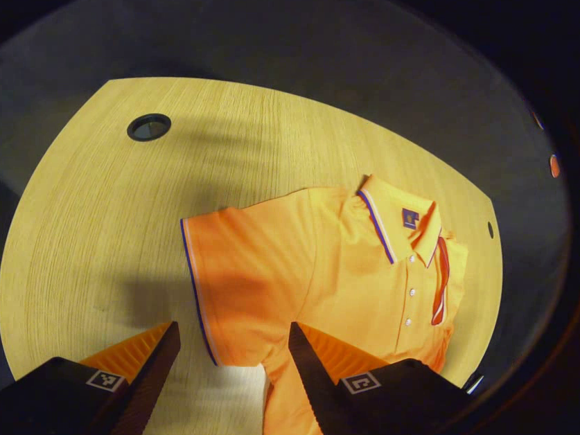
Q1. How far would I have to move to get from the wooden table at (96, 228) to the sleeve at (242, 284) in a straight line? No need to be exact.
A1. 16 cm

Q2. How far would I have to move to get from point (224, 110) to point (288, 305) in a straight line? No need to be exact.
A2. 27 cm

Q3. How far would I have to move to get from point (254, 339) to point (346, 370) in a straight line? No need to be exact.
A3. 11 cm

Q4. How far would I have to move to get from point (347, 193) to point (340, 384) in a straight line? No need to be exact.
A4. 24 cm

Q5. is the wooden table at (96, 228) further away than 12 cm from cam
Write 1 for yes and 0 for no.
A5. 1

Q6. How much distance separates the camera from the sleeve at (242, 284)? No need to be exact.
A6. 18 cm

